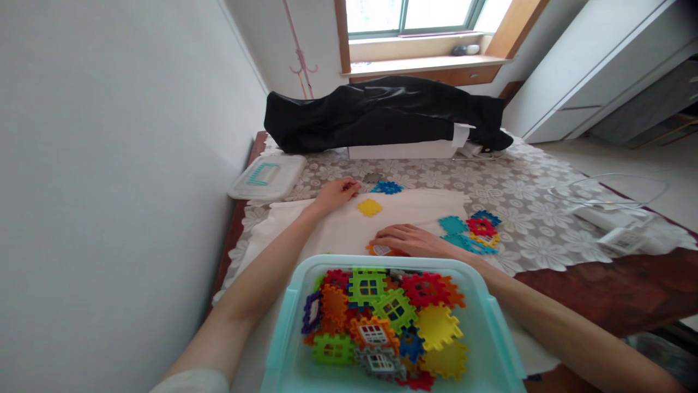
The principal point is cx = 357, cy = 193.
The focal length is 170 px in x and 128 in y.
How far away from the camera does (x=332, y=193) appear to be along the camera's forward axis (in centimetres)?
38.9

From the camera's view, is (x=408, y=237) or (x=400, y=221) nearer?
(x=408, y=237)

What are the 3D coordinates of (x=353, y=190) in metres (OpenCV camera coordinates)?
(-0.011, -0.010, 0.429)

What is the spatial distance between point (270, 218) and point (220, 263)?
0.500ft

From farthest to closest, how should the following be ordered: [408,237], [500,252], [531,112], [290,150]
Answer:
[531,112]
[290,150]
[500,252]
[408,237]

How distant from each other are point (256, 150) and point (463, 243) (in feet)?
2.529

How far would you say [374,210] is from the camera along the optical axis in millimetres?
431

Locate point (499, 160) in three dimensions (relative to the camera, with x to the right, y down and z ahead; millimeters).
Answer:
(467, -143, 567)

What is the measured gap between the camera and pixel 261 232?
39.5cm

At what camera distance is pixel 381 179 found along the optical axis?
50.8cm

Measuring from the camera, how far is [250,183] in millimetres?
518

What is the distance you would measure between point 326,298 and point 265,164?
1.714ft

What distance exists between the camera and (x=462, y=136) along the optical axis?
0.456 m

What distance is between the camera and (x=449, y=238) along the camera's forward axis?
380 millimetres

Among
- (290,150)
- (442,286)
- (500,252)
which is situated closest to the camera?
(442,286)

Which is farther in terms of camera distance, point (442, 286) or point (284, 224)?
point (284, 224)

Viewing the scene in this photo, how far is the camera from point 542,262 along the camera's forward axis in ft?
1.129

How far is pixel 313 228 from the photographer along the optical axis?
0.371 m

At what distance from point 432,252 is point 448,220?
0.481 feet

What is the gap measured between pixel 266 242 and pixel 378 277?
264mm

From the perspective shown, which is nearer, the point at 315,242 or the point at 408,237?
the point at 408,237

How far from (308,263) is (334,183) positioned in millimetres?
234

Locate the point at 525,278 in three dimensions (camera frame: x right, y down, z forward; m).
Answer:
(0.318, 0.216, 0.327)
